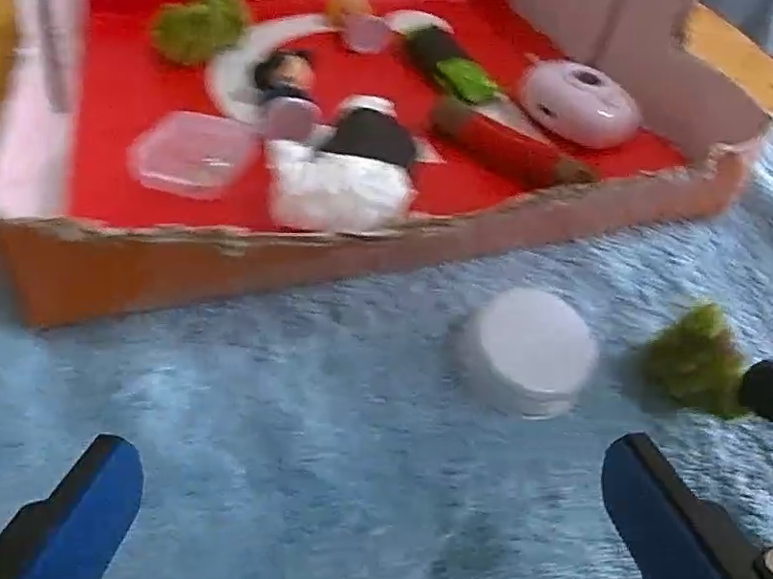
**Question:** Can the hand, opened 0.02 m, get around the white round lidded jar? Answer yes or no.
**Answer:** no

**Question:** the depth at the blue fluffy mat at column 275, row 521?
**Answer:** 0.132 m

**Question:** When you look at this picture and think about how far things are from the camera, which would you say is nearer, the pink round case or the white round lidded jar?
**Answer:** the white round lidded jar

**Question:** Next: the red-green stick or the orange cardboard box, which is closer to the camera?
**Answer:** the orange cardboard box

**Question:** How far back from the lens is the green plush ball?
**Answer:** 0.233 m

